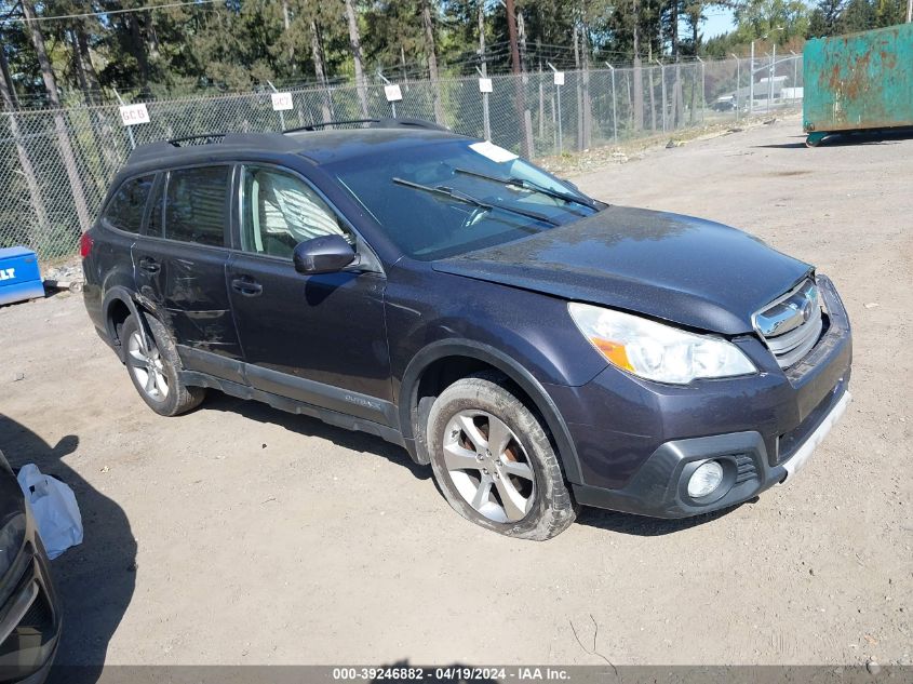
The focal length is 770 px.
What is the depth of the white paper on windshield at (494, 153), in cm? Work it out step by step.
Opposite edges: (469, 145), (518, 157)
Actual span ≈ 30.6 cm
Span in pixels = √((518 − 469)² + (157 − 145)²) = 50 px
Distance from the camera = focal length × actual span / span in pixels = 770 × 30.6 / 50 = 471.2 cm
